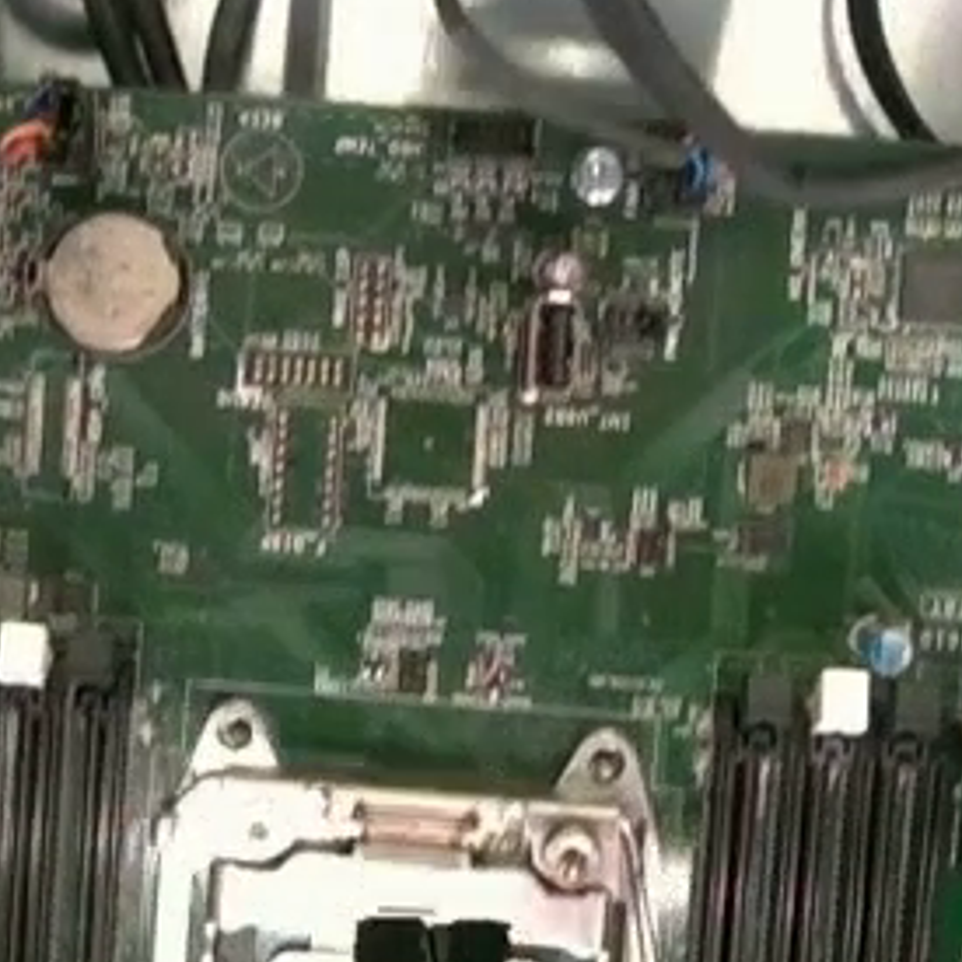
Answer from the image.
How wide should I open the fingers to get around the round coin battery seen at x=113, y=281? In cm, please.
2.1 cm
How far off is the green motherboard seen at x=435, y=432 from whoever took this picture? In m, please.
0.209 m
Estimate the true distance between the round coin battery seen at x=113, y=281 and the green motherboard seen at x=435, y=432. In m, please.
0.053 m
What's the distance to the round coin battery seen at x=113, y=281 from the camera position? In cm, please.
20.4 cm
